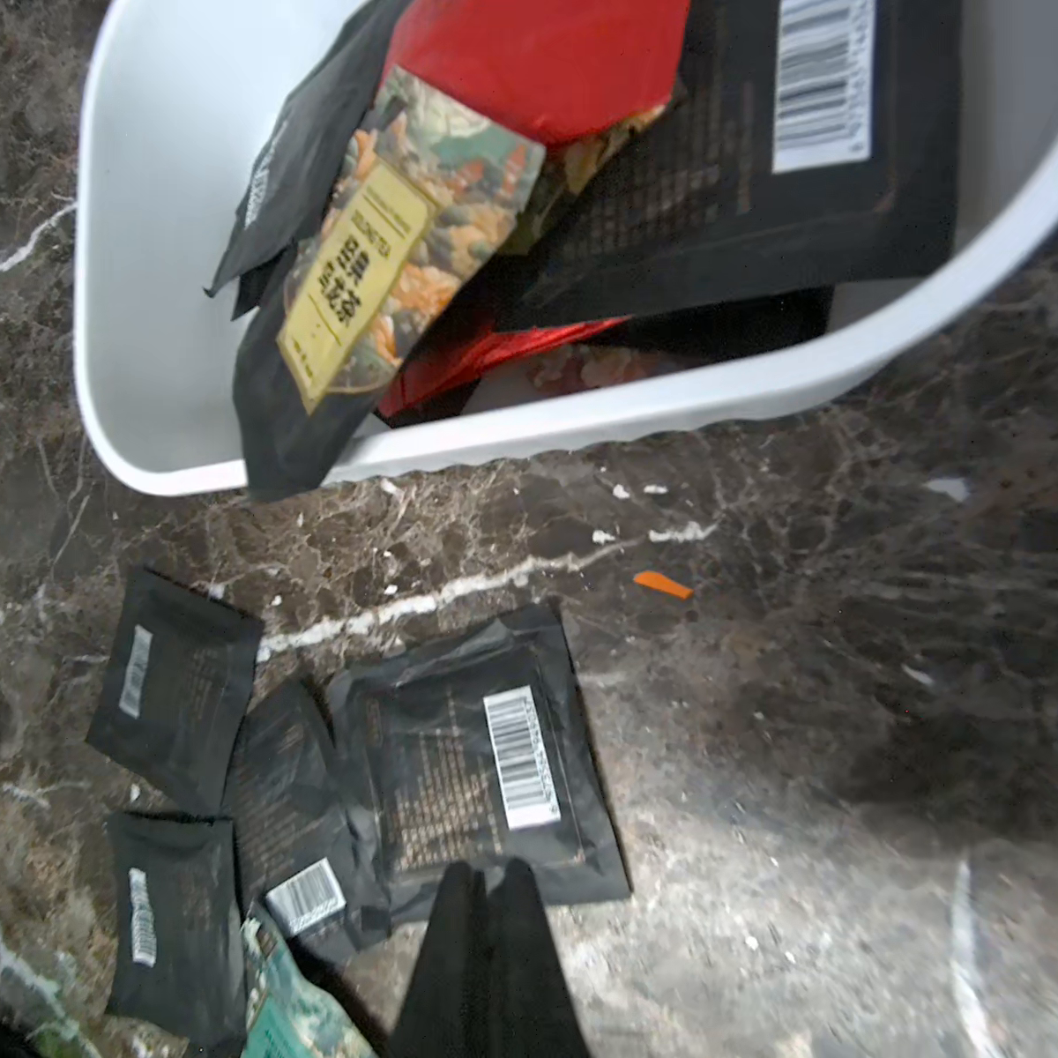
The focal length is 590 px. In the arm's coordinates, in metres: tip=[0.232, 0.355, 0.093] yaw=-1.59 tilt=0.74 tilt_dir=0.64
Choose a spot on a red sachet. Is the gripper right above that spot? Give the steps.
Red sachet: pixel (555, 68)
Spot straight below the gripper: (623, 766)
Error right in the picture ≈ 0.007 m (measured parallel to the ground, though from here the point appears left of the landing spot)
Error up in the picture ≈ 0.142 m
Picture right, in the arm's axes = (cos(yaw), sin(yaw)) = (cos(-1.59), sin(-1.59)) = (-0.019, -1.000)
Picture up, in the arm's axes = (-sin(yaw), cos(yaw)) = (1.000, -0.019)
Move = error right × picture right + error up × picture up = 0.007 × (-0.019, -1.000) + 0.142 × (1.000, -0.019) = (0.142, -0.010) m
Target = tip + move = (0.232, 0.355) + (0.142, -0.010) = (0.374, 0.345) m
Length of the move = √(0.142² + (-0.010)²) = 0.142 m
Lined up (within 0.02 m)? 0.142 ≥ 0.02, so no
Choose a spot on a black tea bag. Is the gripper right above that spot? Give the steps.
Black tea bag: pixel (184, 651)
Spot straight below the gripper: (623, 766)
Error right in the picture ≈ -0.180 m
Error up in the picture ≈ 0.023 m
Picture right, in the arm's axes = (cos(yaw), sin(yaw)) = (cos(-1.59), sin(-1.59)) = (-0.019, -1.000)
Picture up, in the arm's axes = (-sin(yaw), cos(yaw)) = (1.000, -0.019)
Move = error right × picture right + error up × picture up = -0.180 × (-0.019, -1.000) + 0.023 × (1.000, -0.019) = (0.026, 0.180) m
Target = tip + move = (0.232, 0.355) + (0.026, 0.180) = (0.258, 0.535) m
Length of the move = √(0.026² + 0.180²) = 0.182 m
Lined up (within 0.02 m)? 0.182 ≥ 0.02, so no
